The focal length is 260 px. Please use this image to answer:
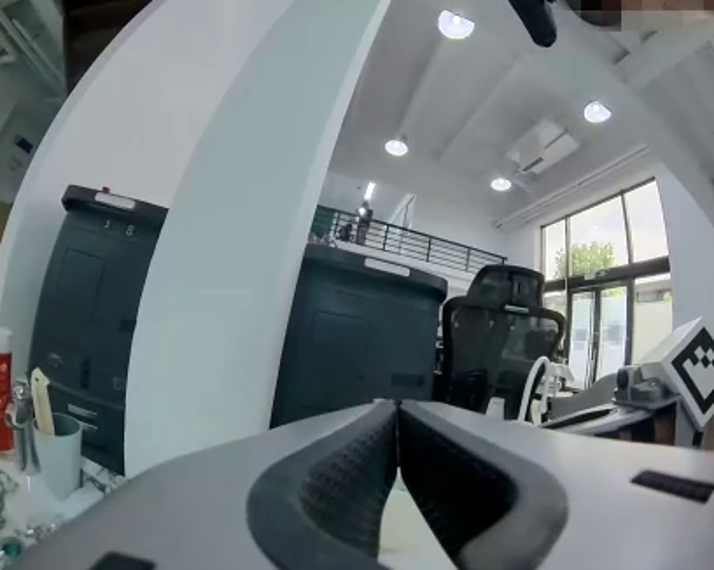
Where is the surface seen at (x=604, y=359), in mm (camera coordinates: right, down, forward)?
(4610, 1477, 3637)

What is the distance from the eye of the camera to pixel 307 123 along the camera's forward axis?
43.0 cm

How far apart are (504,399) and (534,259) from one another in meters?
6.201

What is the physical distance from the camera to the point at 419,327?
762 millimetres

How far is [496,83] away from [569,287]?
4.479 m

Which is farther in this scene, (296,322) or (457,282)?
(457,282)

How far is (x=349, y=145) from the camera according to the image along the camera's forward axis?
5607 millimetres

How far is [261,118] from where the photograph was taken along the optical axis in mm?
418

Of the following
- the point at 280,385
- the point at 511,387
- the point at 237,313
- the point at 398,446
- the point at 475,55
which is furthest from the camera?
the point at 475,55

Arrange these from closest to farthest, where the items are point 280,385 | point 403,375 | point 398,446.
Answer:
point 398,446 → point 280,385 → point 403,375

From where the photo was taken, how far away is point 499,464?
2.28 inches

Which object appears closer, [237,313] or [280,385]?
[237,313]

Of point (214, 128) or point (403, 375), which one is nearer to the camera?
point (214, 128)

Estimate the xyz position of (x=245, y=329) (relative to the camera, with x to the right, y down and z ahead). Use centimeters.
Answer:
(-16.3, 6.5, 37.5)

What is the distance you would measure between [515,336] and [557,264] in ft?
19.512

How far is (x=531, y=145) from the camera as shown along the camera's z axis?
4212mm

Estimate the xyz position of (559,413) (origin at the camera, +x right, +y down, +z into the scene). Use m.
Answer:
(0.915, 0.613, 0.945)

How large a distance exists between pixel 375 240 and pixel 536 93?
4422mm

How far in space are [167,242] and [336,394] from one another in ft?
1.725

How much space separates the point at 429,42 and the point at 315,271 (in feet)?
15.833

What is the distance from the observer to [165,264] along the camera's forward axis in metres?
0.369

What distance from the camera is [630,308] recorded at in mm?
3294

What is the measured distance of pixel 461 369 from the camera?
961 mm
